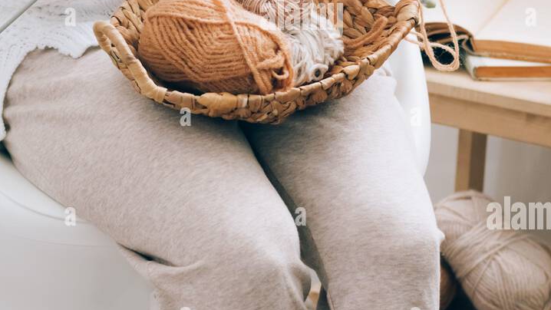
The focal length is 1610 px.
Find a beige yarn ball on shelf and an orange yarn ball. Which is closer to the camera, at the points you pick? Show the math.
Beige yarn ball on shelf: pixel (496, 264), depth ≈ 161.7 cm
Orange yarn ball: pixel (215, 44), depth ≈ 121.7 cm
Comparison: 121.7 < 161.7
Answer: orange yarn ball
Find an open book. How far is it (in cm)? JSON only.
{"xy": [511, 29], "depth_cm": 168.8}
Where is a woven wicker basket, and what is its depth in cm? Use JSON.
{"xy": [295, 96], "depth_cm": 122.0}
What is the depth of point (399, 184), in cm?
125.8
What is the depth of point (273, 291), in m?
1.192
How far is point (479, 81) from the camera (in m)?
1.666
